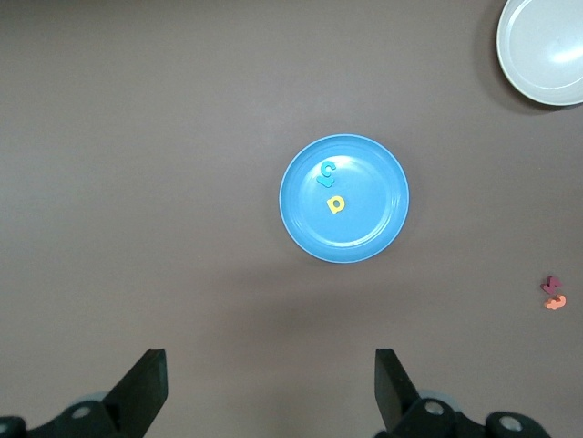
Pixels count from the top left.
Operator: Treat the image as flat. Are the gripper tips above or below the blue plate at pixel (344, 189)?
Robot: Below
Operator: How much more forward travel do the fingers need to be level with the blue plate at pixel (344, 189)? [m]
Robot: 0.400 m
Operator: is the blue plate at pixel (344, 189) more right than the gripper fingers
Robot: Yes
